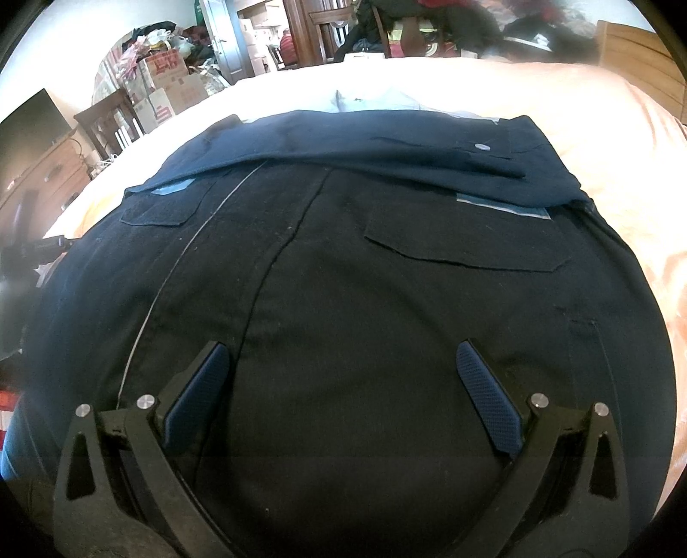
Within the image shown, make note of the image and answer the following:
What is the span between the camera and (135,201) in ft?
0.778

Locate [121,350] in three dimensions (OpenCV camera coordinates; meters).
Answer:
(-0.131, 0.049, 0.110)

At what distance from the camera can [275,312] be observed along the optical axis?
12.6 cm

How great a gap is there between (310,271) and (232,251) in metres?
0.054

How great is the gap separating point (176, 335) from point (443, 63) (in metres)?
1.056

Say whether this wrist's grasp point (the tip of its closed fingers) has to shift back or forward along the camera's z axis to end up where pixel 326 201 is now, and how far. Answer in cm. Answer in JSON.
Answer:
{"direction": "forward", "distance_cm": 5.0}

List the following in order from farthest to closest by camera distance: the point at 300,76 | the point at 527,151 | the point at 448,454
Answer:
the point at 300,76
the point at 527,151
the point at 448,454

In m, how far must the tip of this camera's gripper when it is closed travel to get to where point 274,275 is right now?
0.051

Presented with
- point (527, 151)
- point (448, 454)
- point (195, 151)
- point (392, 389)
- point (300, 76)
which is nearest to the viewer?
point (448, 454)

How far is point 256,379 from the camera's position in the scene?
0.104 meters

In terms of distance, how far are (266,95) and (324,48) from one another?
142.4 cm

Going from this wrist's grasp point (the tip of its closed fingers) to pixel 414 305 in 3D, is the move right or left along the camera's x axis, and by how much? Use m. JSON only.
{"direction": "right", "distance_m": 0.034}

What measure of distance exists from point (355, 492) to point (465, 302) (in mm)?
99

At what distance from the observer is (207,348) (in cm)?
9.7

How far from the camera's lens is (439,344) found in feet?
0.355

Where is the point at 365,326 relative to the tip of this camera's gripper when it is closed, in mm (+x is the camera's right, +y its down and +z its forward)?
(10, -10, -12)

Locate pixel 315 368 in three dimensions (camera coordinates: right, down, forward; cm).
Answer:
(-1.1, 4.2, 10.6)

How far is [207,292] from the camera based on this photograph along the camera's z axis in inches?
5.34

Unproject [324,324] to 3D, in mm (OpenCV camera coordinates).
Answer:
(-8, 25, 120)

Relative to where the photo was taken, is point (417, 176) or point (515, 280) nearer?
point (515, 280)

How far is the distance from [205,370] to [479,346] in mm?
108

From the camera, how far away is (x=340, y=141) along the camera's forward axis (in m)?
0.224

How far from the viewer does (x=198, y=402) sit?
75mm

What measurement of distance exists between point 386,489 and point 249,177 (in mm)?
234

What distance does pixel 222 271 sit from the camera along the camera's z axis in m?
0.144

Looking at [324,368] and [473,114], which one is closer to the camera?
[324,368]
